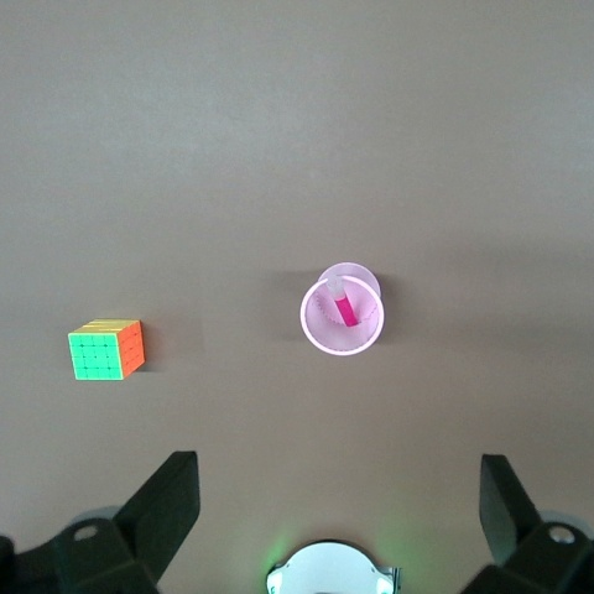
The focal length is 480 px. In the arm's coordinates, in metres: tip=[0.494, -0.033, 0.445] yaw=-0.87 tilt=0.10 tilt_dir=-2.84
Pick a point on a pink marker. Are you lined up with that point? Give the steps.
Pink marker: at (334, 284)
Going straight down, the gripper lands at: (373, 299)
Error right in the image ~ -0.039 m
Error up in the image ~ 0.020 m
Image right, in the arm's axes = (cos(yaw), sin(yaw)) = (cos(-0.87), sin(-0.87)) = (0.645, -0.764)
Image up, in the arm's axes = (-sin(yaw), cos(yaw)) = (0.764, 0.645)
Move = error right * image right + error up * image up = -0.039 * (0.645, -0.764) + 0.020 * (0.764, 0.645) = (-0.010, 0.043) m
New position = tip + move = (0.494, -0.033) + (-0.010, 0.043) = (0.484, 0.010) m
Length of the move = sqrt((-0.010)**2 + 0.043**2) = 0.044 m
Lined up (within 0.02 m)? 0.044 >= 0.02, so no
